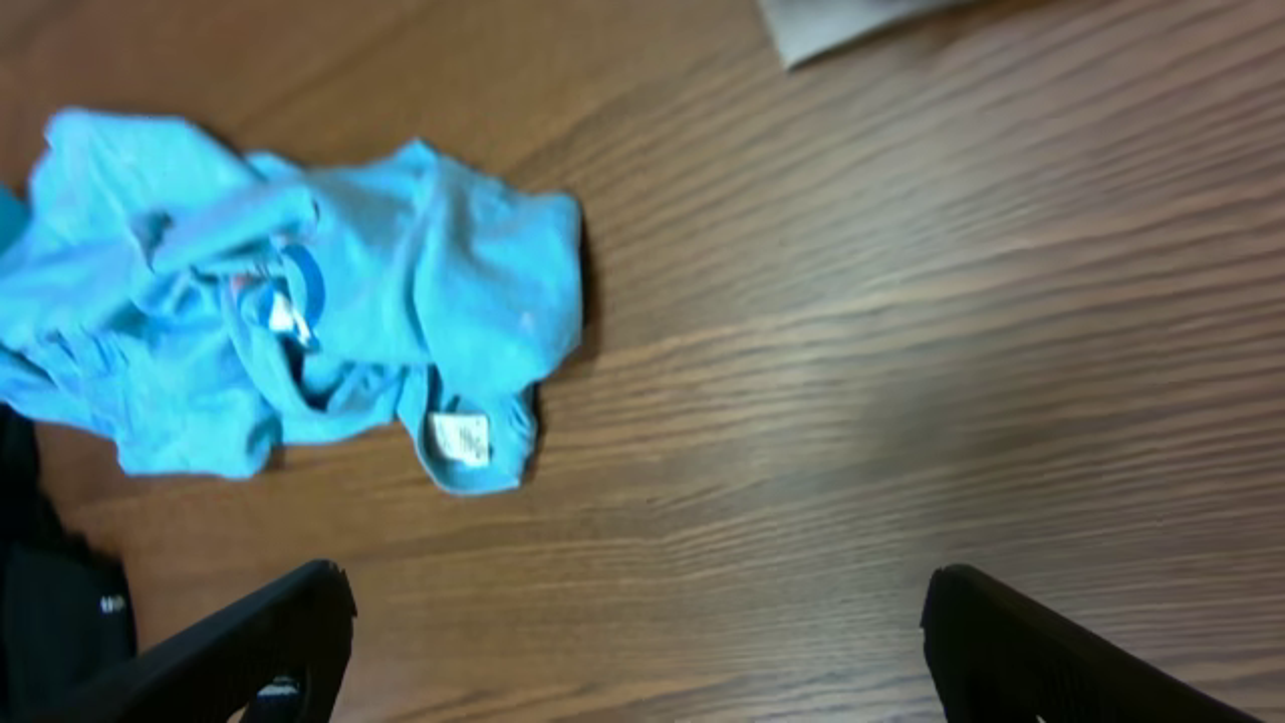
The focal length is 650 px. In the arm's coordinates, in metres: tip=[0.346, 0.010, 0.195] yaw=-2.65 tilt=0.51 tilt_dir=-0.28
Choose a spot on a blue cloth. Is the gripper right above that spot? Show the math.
Blue cloth: pixel (255, 304)
Spot straight below the gripper: (817, 405)
Offset right in the picture ≈ -0.295 m
Offset up in the picture ≈ 0.043 m
Picture right, in the arm's axes = (cos(yaw), sin(yaw)) = (cos(-2.65), sin(-2.65)) = (-0.882, -0.472)
Picture up, in the arm's axes = (-sin(yaw), cos(yaw)) = (0.472, -0.882)
Move = offset right · picture right + offset up · picture up = -0.295 · (-0.882, -0.472) + 0.043 · (0.472, -0.882) = (0.280, 0.101) m
Goal = tip + move = (0.346, 0.010) + (0.280, 0.101) = (0.626, 0.111) m
Length of the move = √(0.280² + 0.101²) = 0.298 m
Lined up (within 0.02 m)? 0.298 ≥ 0.02, so no
